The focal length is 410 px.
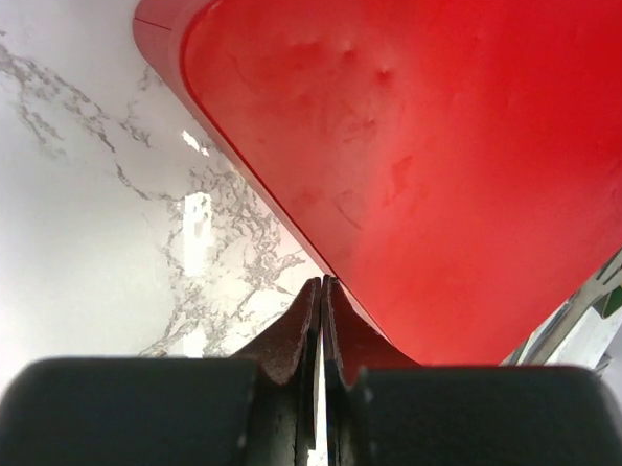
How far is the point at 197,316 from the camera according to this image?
0.654 ft

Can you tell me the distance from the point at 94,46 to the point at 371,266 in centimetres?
11.6

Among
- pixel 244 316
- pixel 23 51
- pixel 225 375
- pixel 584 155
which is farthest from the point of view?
pixel 244 316

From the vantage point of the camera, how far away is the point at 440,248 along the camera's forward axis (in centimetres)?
15.9

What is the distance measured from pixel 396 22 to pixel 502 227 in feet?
0.344

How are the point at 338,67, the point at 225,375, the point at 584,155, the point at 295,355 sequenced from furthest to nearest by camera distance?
the point at 584,155
the point at 338,67
the point at 295,355
the point at 225,375

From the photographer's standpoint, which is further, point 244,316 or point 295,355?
point 244,316

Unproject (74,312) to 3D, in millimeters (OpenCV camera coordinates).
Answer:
(-95, 32, 167)

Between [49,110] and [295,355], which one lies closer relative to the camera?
[295,355]

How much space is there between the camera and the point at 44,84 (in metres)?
0.130

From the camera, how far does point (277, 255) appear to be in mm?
209

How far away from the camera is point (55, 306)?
0.162 metres

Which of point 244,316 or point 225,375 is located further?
point 244,316

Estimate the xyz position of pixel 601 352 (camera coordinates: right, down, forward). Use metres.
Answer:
(0.494, 0.204, 0.669)

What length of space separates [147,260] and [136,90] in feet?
0.226

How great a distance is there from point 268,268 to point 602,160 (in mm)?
166

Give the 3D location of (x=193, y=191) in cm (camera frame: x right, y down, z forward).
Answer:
(-4.8, -1.7, 17.1)

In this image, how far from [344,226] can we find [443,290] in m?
0.070

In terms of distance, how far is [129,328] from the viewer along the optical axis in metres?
0.183

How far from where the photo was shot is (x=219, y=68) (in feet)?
0.299

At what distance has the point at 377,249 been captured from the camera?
143 mm

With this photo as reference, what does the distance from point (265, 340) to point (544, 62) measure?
126 mm

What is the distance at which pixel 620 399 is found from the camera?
72.2cm
